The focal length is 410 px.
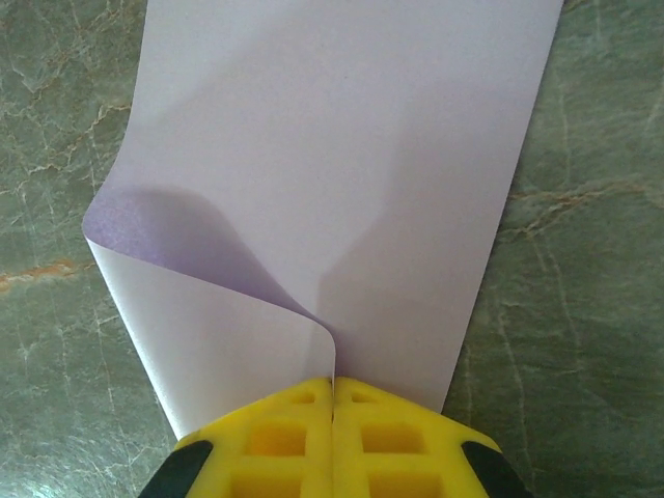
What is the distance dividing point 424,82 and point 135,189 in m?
0.08

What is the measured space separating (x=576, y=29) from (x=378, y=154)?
4.0cm

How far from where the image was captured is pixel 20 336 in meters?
0.14

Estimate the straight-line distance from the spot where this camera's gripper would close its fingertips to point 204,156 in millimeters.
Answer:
66

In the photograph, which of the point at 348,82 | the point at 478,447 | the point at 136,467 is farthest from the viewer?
the point at 136,467

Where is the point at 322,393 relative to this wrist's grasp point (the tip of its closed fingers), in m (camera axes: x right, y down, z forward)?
(-0.003, -0.006, -0.012)

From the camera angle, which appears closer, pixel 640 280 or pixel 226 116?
pixel 640 280

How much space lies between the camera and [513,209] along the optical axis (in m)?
0.07

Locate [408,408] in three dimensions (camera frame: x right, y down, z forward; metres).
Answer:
(0.013, 0.030, 0.075)

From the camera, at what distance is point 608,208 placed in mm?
69

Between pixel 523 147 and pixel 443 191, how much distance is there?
1.6 cm

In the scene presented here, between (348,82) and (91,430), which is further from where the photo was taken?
(91,430)

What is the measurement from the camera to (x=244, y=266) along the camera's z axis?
0.320ft

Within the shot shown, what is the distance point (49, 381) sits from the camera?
133 mm

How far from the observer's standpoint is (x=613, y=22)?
0.219ft

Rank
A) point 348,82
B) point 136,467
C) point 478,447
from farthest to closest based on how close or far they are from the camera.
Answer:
1. point 136,467
2. point 348,82
3. point 478,447

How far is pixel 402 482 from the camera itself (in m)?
0.06

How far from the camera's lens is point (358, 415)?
72 mm

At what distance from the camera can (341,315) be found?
89mm

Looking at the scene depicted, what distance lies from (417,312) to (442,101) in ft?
0.14

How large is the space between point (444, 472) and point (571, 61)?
0.07 metres

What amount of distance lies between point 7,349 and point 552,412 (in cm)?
16.8

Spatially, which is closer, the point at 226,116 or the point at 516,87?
the point at 516,87

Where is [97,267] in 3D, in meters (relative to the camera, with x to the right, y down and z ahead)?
(-0.071, 0.006, 0.119)

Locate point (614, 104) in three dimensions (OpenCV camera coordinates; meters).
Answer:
(0.047, -0.024, 0.068)

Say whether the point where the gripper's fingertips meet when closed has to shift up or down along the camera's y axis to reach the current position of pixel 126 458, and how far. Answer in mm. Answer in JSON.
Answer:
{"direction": "down", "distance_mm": 29}

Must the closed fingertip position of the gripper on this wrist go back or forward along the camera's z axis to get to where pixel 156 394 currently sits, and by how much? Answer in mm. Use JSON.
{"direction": "forward", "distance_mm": 21}
